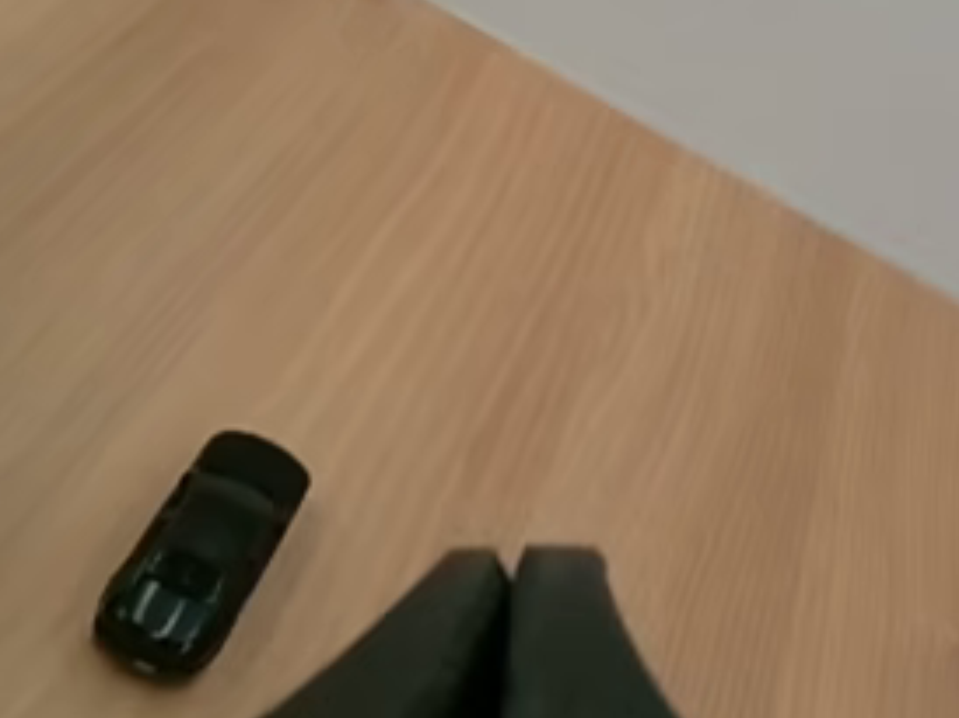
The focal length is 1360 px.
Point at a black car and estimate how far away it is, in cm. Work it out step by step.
Position in the image: (180, 590)
Edge pixels: (149, 526), (253, 584)
Span in pixels = sqrt((253 - 149)^2 + (584 - 526)^2) = 119 px
Real span: about 2.7 cm
Distance from the camera = focal length * real span / span in pixels = 1360 * 2.7 / 119 = 30.9 cm
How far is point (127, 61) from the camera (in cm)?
42.1
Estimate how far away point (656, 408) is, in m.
0.427
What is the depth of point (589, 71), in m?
0.522
